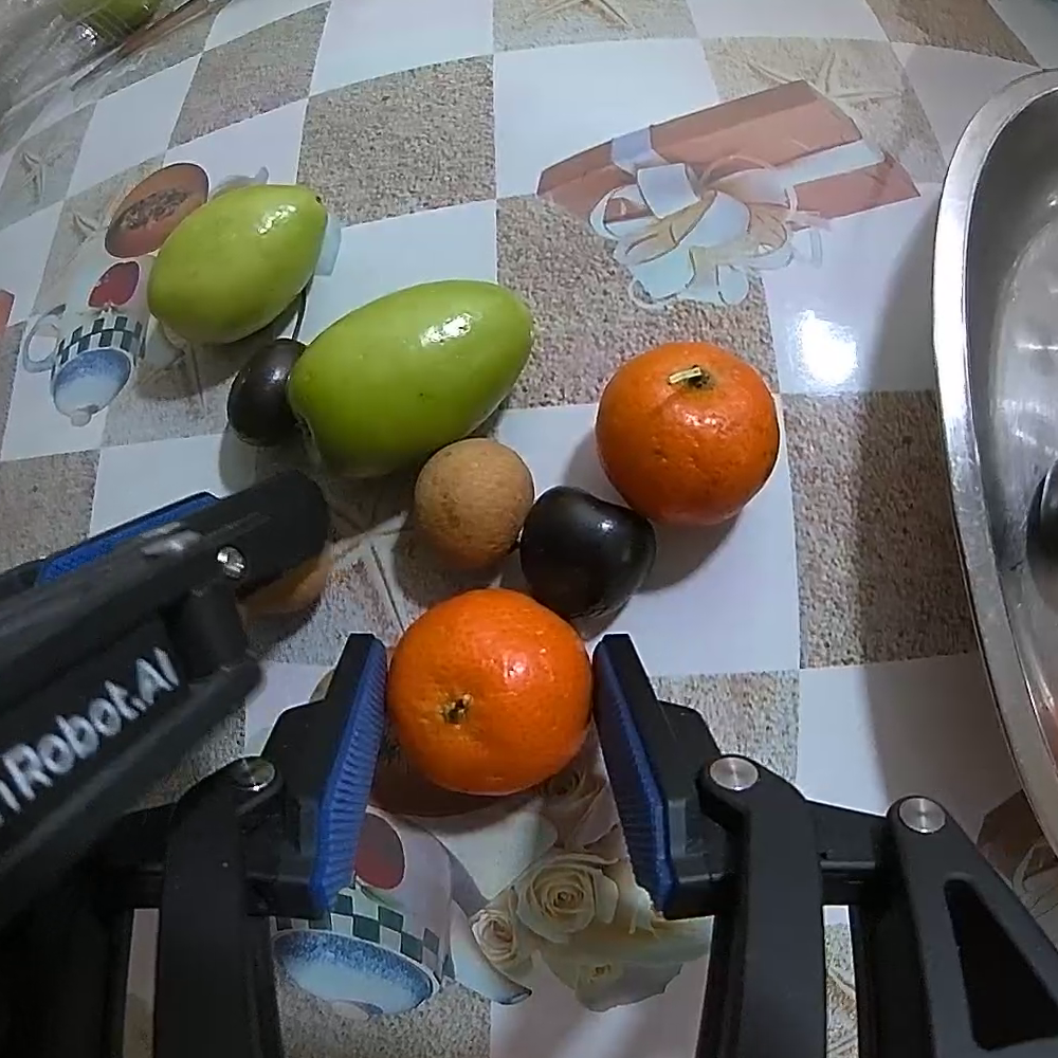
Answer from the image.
- Would the small brown fruit at (476, 487) make it through a 2 inches-wide passage? Return a boolean.
- true
- From the small brown fruit at (476, 487), how far is the small orange at (488, 682)? Answer in a sentence.
- It comes to 1.6 inches.
